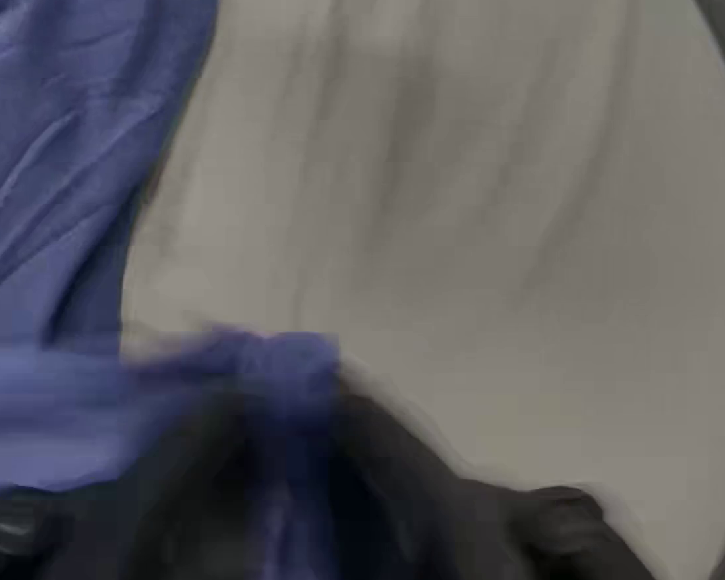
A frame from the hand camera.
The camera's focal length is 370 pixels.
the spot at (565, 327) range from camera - 196 millimetres
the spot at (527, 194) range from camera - 180 millimetres
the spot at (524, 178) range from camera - 179 millimetres
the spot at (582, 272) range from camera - 189 millimetres
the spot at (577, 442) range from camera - 204 millimetres
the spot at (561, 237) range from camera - 184 millimetres
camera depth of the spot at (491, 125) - 174 millimetres
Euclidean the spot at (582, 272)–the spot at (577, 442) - 105 millimetres
